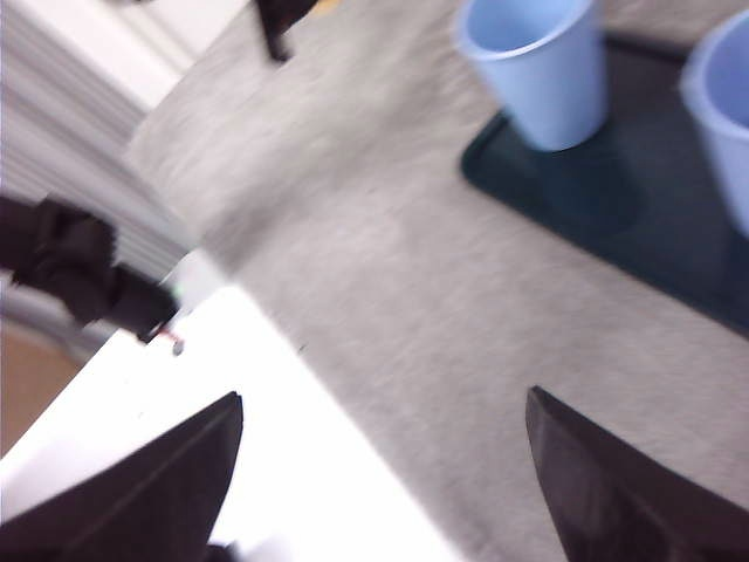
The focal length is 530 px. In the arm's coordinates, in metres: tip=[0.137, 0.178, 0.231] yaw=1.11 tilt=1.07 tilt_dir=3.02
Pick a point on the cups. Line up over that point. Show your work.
Cups: at (538, 64)
Where the gripper would land: (597, 537)
Gap right in the image ≈ 0.041 m (measured parallel to the ground, though from here the point appears left of the landing spot)
Gap up in the image ≈ 0.235 m
Image right, in the arm's axes = (cos(yaw), sin(yaw)) = (cos(1.11), sin(1.11)) = (0.445, 0.896)
Image up, in the arm's axes = (-sin(yaw), cos(yaw)) = (-0.896, 0.445)
Move = gap right · image right + gap up · image up = 0.041 · (0.445, 0.896) + 0.235 · (-0.896, 0.445) = (-0.192, 0.141) m
New position = tip + move = (0.137, 0.178) + (-0.192, 0.141) = (-0.055, 0.319) m
Length of the move = √((-0.192)² + 0.141²) = 0.238 m
Lined up to begin with (within 0.02 m)? 0.238 ≥ 0.02, so no
